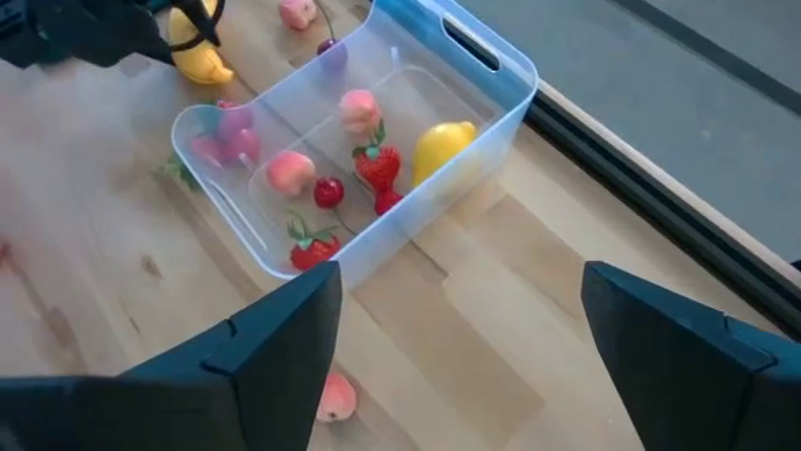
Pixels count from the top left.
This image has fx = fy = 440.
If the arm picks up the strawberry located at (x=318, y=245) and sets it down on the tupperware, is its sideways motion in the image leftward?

No

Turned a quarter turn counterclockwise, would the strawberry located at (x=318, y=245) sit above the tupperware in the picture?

No

